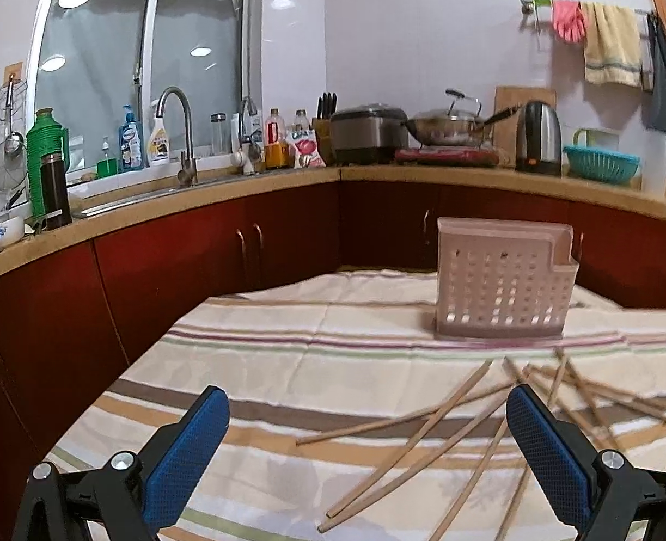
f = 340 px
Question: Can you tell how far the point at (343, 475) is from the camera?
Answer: 23.5 cm.

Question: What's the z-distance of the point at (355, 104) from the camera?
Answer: 163.0 cm.

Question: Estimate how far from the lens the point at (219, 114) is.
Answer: 135.2 cm.

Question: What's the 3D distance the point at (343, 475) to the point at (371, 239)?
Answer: 91.0 cm.

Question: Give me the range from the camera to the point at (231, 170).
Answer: 137.6 cm.

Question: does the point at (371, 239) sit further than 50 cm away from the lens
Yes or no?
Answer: Yes.

